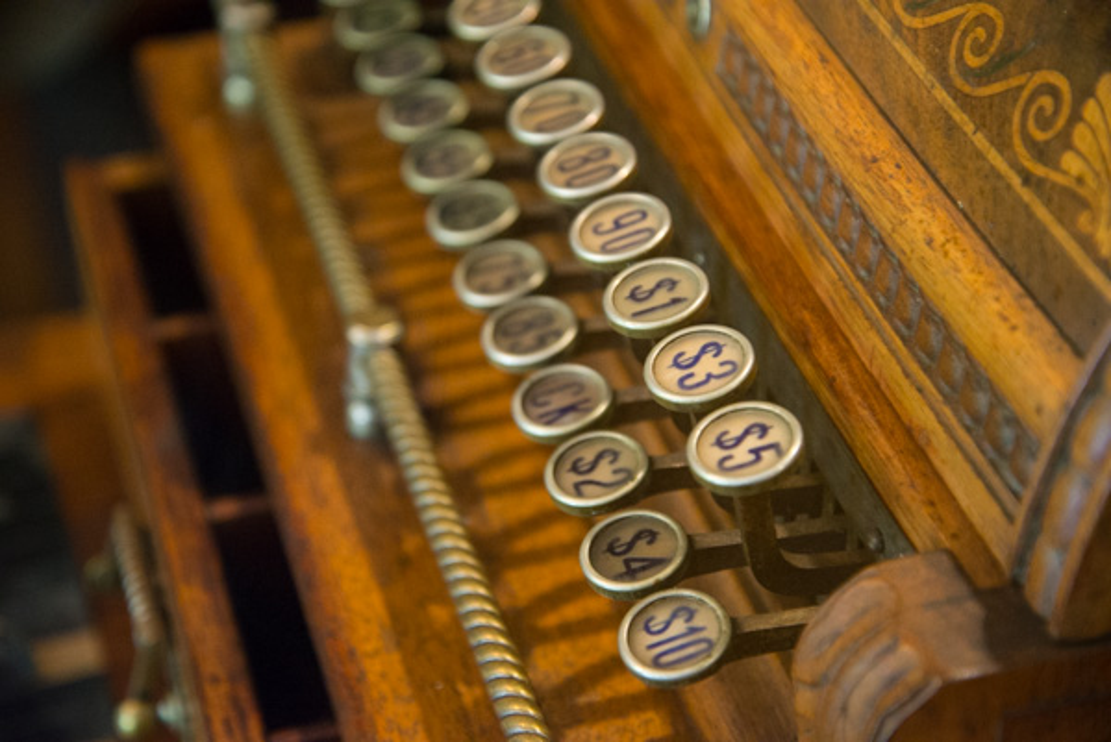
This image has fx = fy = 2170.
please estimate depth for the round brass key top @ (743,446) That's 0.437 m.
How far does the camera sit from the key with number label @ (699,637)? Maybe 0.434 m.
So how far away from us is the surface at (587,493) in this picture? Maybe 0.464 m.
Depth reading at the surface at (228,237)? I'd estimate 0.587 m.
